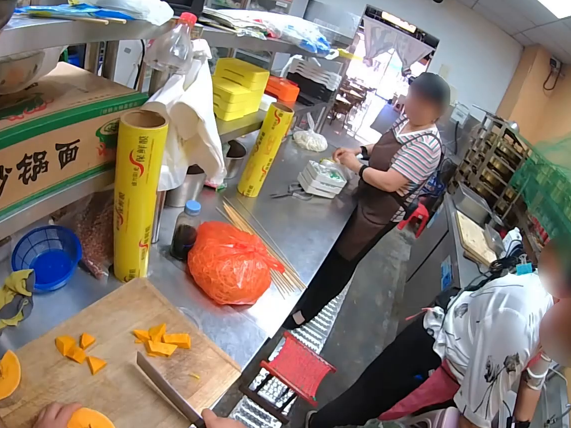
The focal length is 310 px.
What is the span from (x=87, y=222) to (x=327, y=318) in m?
1.742

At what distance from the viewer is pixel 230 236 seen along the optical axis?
799mm

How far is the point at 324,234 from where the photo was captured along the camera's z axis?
1222mm

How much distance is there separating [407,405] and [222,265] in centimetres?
73.7

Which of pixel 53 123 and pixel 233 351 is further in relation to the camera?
pixel 233 351

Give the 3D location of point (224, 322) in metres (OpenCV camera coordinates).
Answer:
(-0.142, 0.263, 0.702)

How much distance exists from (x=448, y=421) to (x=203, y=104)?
1.543 metres

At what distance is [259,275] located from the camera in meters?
0.758

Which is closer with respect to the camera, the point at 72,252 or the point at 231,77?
the point at 72,252

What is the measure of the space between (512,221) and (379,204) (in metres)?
2.256

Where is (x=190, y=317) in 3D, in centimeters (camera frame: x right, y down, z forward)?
(-21.3, 23.8, 65.5)

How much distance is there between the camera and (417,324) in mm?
866

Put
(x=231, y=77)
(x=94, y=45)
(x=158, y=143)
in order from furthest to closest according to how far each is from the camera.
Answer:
(x=231, y=77), (x=94, y=45), (x=158, y=143)

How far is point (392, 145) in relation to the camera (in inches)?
57.94

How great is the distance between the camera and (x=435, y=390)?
2.507 feet

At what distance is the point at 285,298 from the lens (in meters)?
0.858

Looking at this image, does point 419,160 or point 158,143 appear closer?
point 158,143

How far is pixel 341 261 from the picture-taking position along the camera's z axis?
1676 millimetres

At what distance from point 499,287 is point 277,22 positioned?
1.053m

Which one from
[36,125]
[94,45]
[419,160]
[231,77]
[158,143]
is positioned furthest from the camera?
[419,160]

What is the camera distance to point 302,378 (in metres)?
1.218

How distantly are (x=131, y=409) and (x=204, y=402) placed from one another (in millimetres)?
145

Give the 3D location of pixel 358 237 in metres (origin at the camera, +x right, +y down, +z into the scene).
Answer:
(0.387, 0.116, 1.585)
